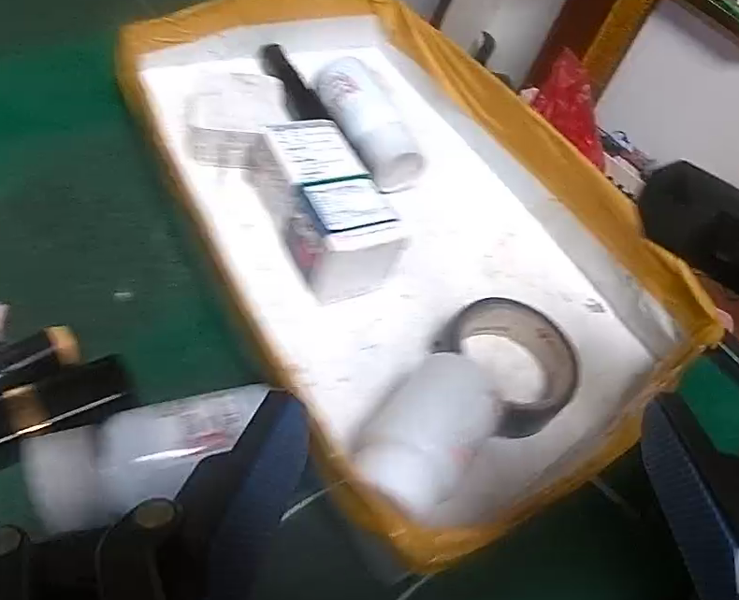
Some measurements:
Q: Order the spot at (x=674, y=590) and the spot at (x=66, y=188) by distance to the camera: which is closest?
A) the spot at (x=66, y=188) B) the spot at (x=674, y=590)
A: B) the spot at (x=674, y=590)
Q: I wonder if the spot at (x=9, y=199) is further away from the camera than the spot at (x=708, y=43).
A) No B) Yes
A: A) No
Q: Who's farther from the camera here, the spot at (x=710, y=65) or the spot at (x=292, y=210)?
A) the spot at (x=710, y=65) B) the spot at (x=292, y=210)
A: A) the spot at (x=710, y=65)
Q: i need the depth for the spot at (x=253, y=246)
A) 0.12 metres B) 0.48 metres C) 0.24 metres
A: C) 0.24 metres
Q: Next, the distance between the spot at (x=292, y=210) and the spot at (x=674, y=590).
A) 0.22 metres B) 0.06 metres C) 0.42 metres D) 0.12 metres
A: A) 0.22 metres
